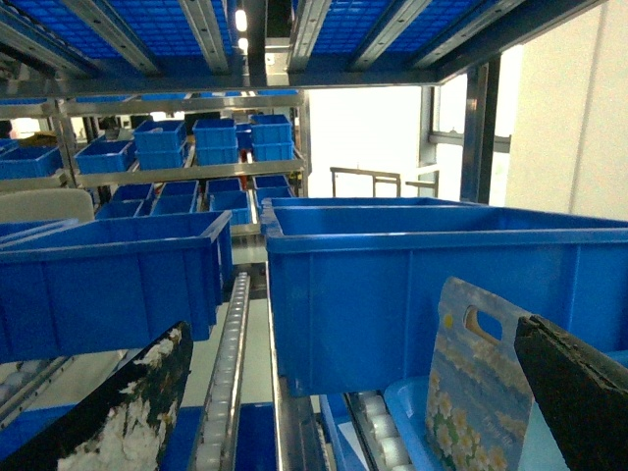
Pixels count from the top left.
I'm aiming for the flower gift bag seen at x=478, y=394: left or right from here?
right
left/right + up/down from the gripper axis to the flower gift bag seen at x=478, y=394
right: 0.106 m, down: 0.173 m
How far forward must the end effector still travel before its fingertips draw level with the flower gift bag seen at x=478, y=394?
approx. 0.118 m
